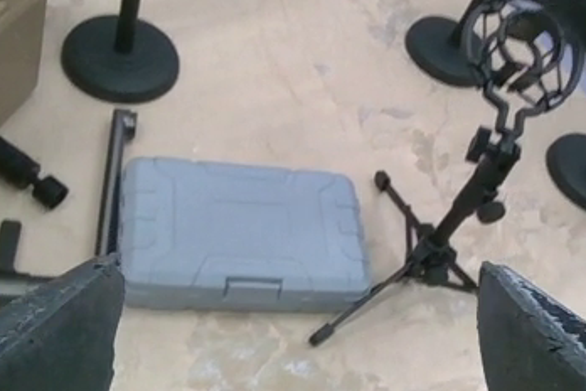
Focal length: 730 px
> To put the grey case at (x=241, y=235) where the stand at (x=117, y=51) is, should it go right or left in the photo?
Left
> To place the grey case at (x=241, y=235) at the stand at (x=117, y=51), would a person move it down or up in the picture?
Up
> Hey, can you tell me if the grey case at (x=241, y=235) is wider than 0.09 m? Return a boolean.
True
